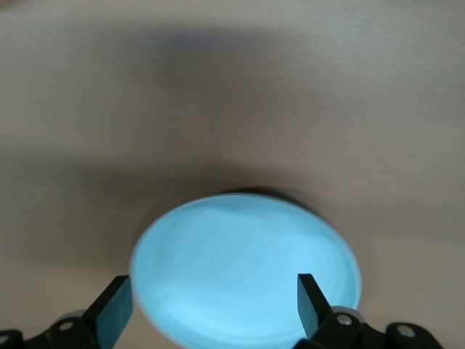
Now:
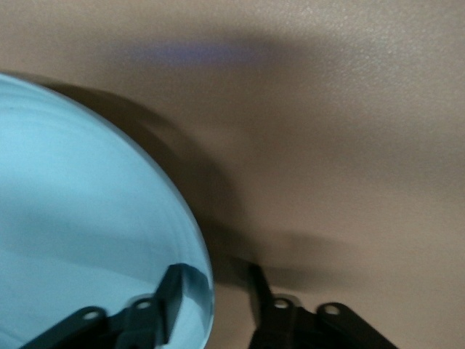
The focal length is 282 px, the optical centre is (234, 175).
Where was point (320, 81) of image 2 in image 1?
[413, 177]
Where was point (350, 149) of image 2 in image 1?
[429, 207]
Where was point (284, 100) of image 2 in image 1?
[392, 187]
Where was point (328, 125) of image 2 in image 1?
[416, 197]
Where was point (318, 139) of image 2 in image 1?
[410, 204]
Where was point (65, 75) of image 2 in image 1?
[265, 183]
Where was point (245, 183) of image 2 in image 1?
[366, 229]
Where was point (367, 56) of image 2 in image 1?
[438, 164]
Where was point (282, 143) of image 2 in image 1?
[390, 207]
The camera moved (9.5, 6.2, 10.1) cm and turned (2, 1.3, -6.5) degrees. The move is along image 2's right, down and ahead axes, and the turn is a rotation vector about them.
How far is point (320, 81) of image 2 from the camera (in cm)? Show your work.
Same point in image 1: (413, 177)
Lens distortion: small
Corrected for the turn = (413, 177) rotated by (-2, -1.3, 6.5) degrees = (403, 206)
Parallax in y = 206 − 81 = 125 px
Pixels from centre = 206 − 175 = 31 px
Depth = (focal length × move down − pixels from centre × move ahead) / parallax = (282 × 6.2 − 31 × 10.1) / 125 = (1748.4 − 313.1) / 125 = 1435.3 / 125 = 11.5 cm
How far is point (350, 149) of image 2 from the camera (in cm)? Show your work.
Same point in image 1: (429, 207)
Lens distortion: small
Corrected for the turn = (429, 207) rotated by (-2, -1.3, 6.5) degrees = (415, 238)
Parallax in y = 238 − 149 = 89 px
Pixels from centre = 238 − 175 = 63 px
Depth = (focal length × move down − pixels from centre × move ahead) / parallax = (282 × 6.2 − 63 × 10.1) / 89 = (1748.4 − 636.3) / 89 = 1112.1 / 89 = 12.5 cm
